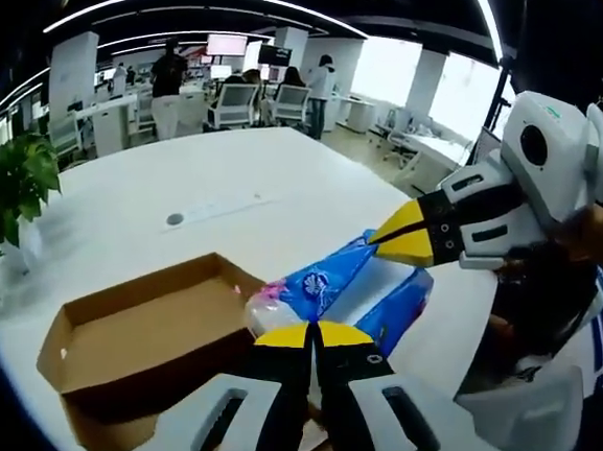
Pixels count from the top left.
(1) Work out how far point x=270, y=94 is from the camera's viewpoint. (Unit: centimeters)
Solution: 311.2cm
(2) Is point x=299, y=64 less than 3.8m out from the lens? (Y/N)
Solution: N
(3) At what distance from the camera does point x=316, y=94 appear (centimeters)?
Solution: 304.9cm
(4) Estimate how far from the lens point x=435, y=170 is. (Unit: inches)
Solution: 89.4in
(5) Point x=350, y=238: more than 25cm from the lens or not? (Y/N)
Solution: Y
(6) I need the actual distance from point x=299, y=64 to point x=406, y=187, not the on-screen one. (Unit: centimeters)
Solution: 542.6cm
